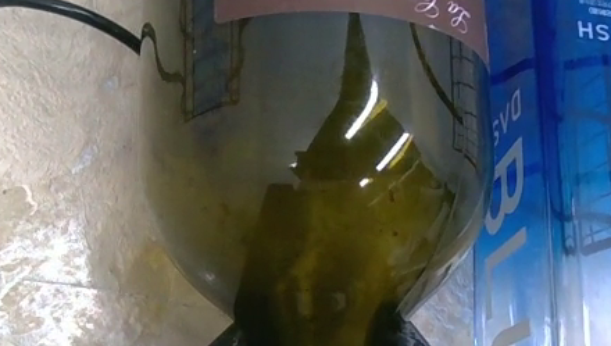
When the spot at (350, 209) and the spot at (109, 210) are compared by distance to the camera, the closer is the spot at (350, 209).
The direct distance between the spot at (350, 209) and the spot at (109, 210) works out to 8 cm.
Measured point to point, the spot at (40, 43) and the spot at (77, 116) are 2 cm apart.
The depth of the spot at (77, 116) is 16 cm.
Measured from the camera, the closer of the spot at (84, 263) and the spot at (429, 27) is the spot at (429, 27).
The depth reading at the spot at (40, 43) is 17 cm.
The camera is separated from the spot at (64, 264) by 15 cm.
